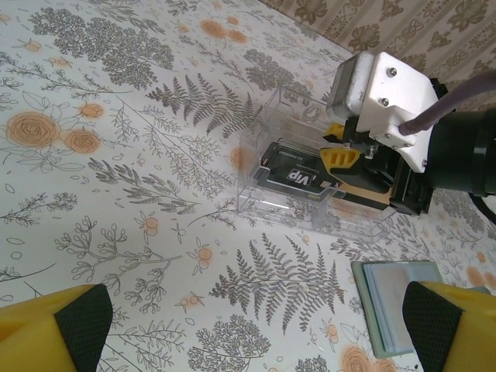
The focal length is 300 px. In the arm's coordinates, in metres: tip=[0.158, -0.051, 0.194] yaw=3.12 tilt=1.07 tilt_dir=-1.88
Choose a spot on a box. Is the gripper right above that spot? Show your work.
Box: pixel (268, 156)
Going straight down, the gripper lands at: (147, 341)
Gap right in the image ≈ 0.079 m
Gap up in the image ≈ 0.163 m
Image right, in the arm's axes = (cos(yaw), sin(yaw)) = (cos(3.12), sin(3.12)) = (-1.000, 0.022)
Image up, in the arm's axes = (-sin(yaw), cos(yaw)) = (-0.022, -1.000)
Move = gap right · image right + gap up · image up = 0.079 · (-1.000, 0.022) + 0.163 · (-0.022, -1.000) = (-0.083, -0.161) m
Target = tip + move = (0.158, -0.051) + (-0.083, -0.161) = (0.075, -0.212) m
Distance to move = √((-0.083)² + (-0.161)²) = 0.181 m
Lined up (within 0.02 m)? 0.181 ≥ 0.02, so no
